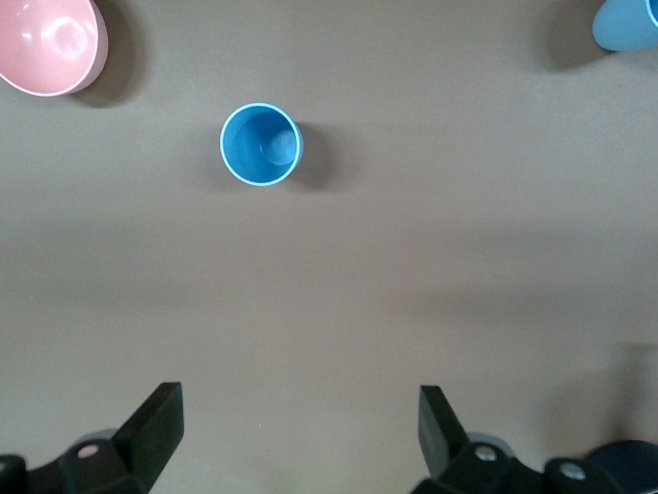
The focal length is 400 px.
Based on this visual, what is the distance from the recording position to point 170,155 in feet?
1.654

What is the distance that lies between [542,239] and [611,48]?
0.726 ft

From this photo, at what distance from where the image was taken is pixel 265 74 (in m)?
0.473

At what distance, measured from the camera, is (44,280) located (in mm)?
560

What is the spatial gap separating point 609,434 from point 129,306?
0.701 meters

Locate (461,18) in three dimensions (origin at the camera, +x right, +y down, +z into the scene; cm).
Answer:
(14.7, -25.5, 44.5)

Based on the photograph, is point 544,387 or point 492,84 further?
point 544,387

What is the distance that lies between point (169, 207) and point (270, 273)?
0.510ft

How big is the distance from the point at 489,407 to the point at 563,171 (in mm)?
333

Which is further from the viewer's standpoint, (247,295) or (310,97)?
(247,295)

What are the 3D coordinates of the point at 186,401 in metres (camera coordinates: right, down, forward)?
(-0.212, 0.230, 0.595)

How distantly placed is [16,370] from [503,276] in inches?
28.16

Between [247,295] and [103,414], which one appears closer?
[247,295]

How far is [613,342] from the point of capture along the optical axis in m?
0.527

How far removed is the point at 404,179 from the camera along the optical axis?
492 mm

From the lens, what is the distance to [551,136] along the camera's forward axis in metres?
0.469

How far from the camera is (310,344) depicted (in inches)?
21.92

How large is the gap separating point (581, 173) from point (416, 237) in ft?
0.688

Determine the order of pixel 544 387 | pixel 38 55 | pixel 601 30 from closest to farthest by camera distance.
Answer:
pixel 601 30, pixel 38 55, pixel 544 387

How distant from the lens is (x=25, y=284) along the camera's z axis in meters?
0.563

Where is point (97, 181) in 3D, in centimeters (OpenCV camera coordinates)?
(-30.1, -8.5, 51.9)

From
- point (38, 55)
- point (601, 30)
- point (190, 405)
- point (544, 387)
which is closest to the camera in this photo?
point (601, 30)

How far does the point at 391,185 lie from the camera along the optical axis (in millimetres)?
495
